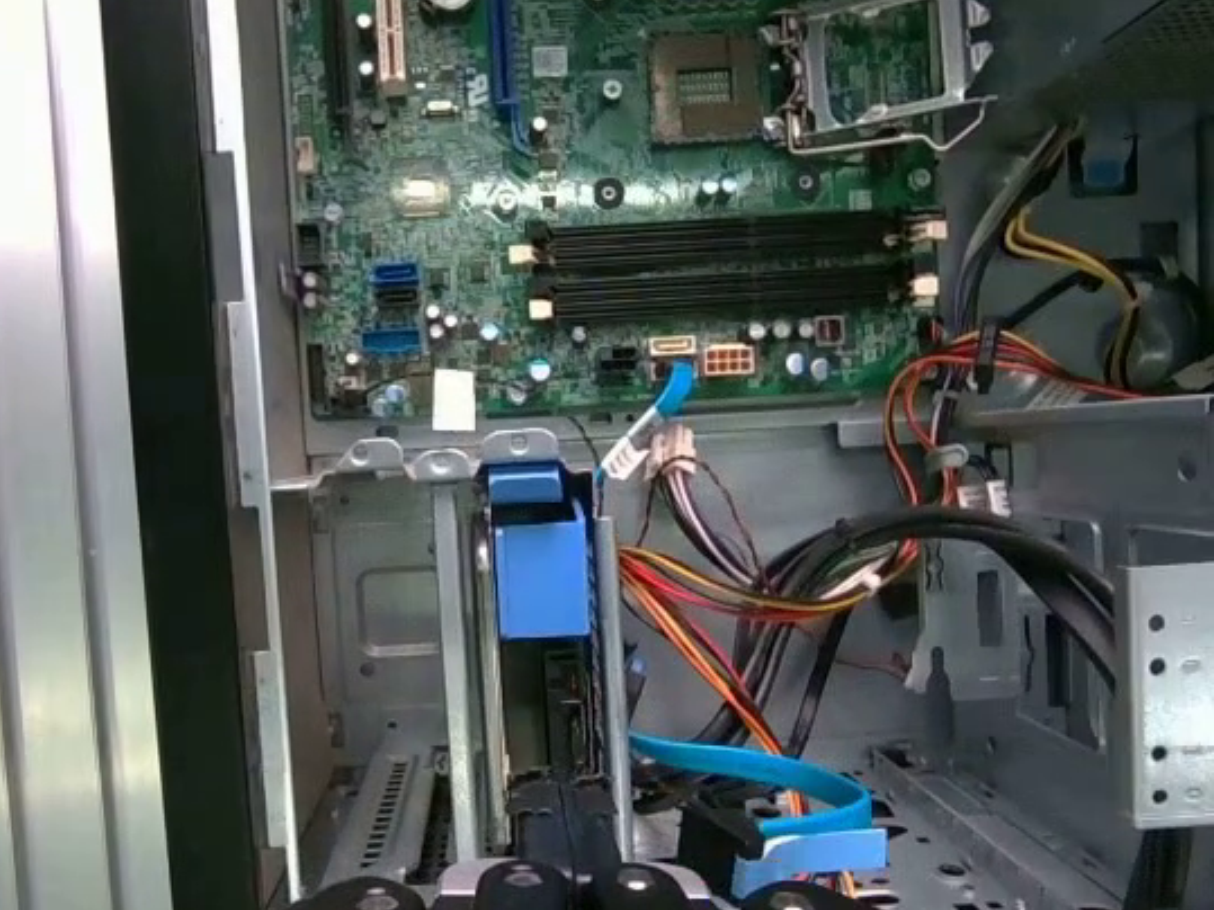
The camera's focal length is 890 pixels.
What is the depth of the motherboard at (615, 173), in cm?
33.9
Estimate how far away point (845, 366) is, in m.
0.341
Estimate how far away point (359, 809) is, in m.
0.297
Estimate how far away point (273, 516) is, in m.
0.197
